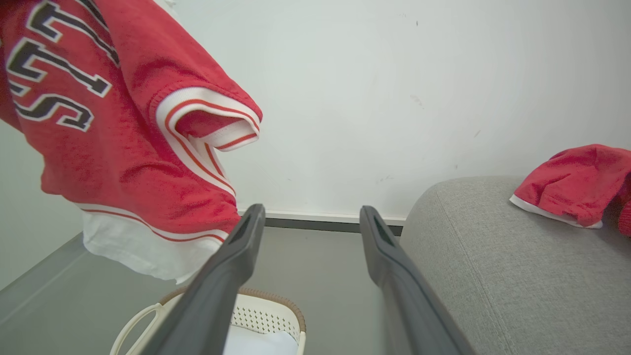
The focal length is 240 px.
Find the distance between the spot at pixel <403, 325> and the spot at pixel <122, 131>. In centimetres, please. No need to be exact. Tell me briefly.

About 20 centimetres apart.

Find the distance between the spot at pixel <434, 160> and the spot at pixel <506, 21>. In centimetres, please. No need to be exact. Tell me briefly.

About 33 centimetres apart.

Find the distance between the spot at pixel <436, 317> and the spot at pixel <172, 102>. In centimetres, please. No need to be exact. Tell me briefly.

About 18 centimetres apart.

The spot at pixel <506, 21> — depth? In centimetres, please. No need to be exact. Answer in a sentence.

That's 48 centimetres.

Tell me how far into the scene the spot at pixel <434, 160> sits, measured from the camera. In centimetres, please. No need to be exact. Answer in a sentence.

It's about 65 centimetres away.

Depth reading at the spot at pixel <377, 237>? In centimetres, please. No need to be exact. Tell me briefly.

About 9 centimetres from the camera.

